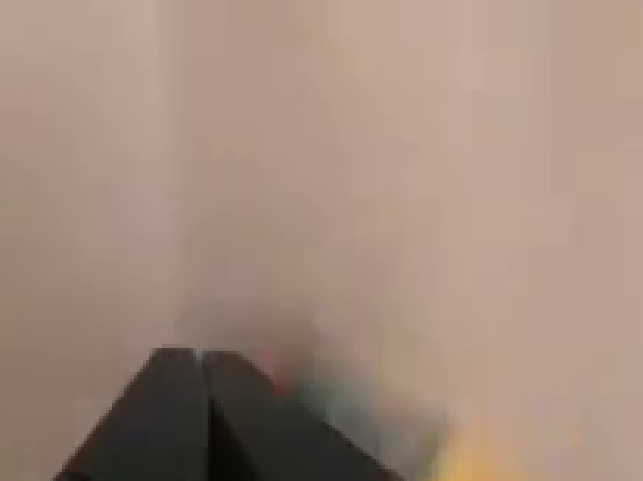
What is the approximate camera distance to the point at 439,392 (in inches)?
5.57

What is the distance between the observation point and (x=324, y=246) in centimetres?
13.4

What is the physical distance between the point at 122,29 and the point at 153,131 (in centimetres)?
1.3

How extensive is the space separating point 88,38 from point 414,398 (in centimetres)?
6.4

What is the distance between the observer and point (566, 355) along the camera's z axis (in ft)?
0.49

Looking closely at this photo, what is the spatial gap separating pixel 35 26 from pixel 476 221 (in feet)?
0.21

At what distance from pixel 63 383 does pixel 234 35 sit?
49 millimetres

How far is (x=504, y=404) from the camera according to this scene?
0.14 m

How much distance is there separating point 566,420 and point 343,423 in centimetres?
3.3

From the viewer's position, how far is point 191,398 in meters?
0.09

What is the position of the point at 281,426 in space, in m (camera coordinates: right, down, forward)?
(-0.004, 0.016, 0.086)

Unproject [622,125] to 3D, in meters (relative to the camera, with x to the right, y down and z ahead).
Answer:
(0.040, -0.016, 0.150)

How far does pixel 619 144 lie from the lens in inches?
5.89

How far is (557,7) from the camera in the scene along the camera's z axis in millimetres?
145

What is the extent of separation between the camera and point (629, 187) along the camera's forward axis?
0.494 feet

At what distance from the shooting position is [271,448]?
0.08m

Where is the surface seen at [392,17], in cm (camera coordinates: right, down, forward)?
(0.9, -2.9, 13.6)
